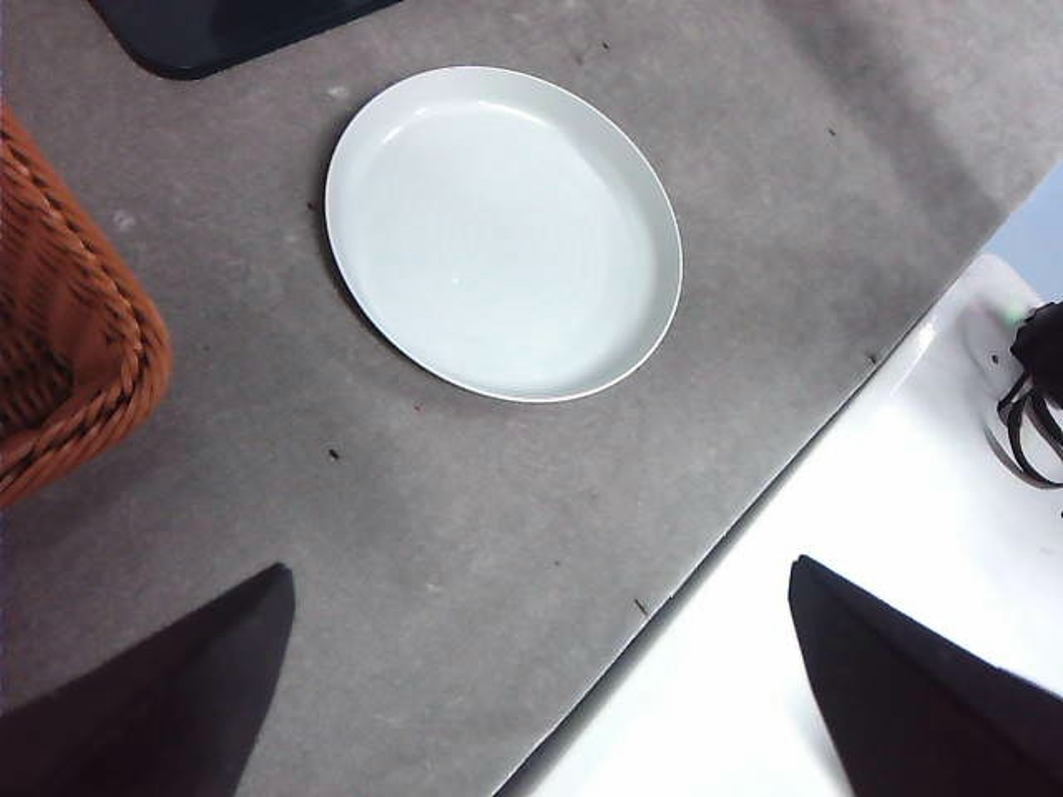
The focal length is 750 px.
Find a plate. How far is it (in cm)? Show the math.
Pixel: (502, 234)
Edge pixels: (346, 129), (661, 339)
Size in the image = √((661 - 346)² + (339 - 129)²) = 379 px
Actual size ≈ 18.9 cm
Distance from the camera = focal length × actual size / size in the image = 750 × 18.9 / 379 = 37.4 cm
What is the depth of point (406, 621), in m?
0.322
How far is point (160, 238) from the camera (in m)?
0.336
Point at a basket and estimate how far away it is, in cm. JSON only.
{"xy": [58, 332], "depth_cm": 28.6}
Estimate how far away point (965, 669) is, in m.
0.085
